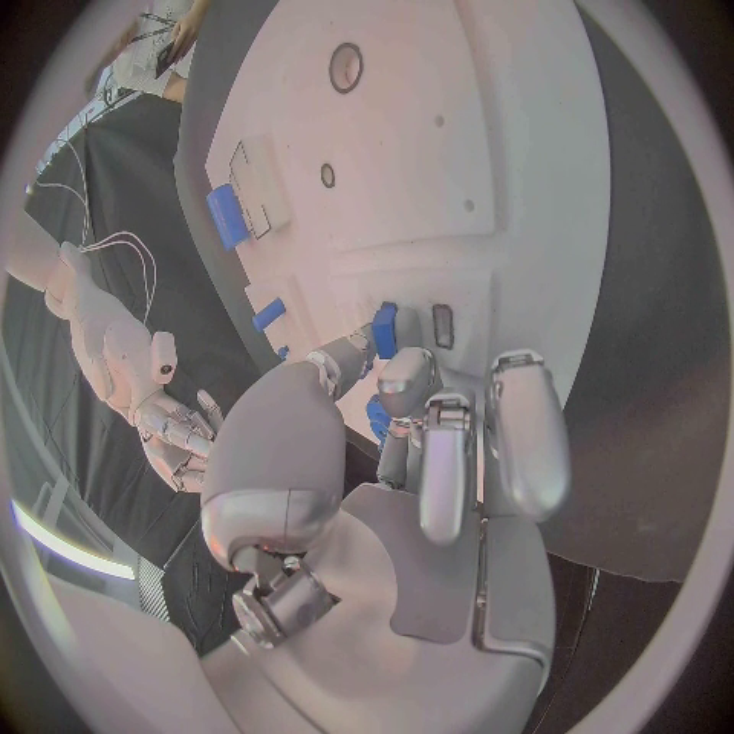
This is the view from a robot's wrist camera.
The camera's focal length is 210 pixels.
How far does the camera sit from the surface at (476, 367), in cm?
~11.3 centimetres

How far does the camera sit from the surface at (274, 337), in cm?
~30.3 centimetres

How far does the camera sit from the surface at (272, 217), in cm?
~14.1 centimetres

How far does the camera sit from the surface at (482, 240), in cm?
~8.0 centimetres

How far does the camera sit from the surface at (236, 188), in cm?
~15.8 centimetres

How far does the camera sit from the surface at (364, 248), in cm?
~12.2 centimetres

